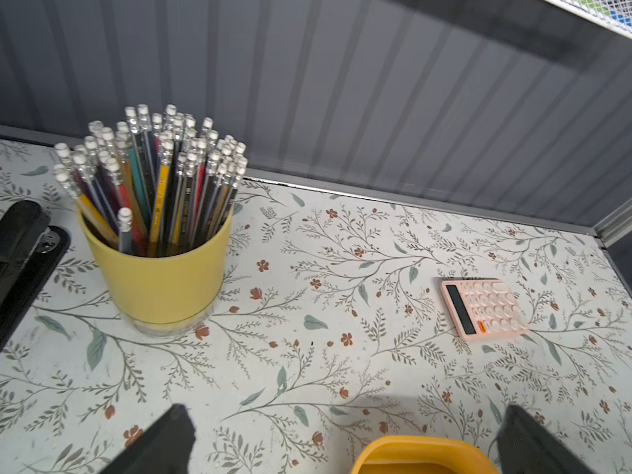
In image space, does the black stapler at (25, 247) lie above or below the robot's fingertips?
Above.
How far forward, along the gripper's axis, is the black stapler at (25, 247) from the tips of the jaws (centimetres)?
Approx. 22.7 centimetres.
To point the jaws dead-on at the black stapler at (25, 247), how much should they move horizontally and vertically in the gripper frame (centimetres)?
Left: 30.8 centimetres, down: 7.9 centimetres.
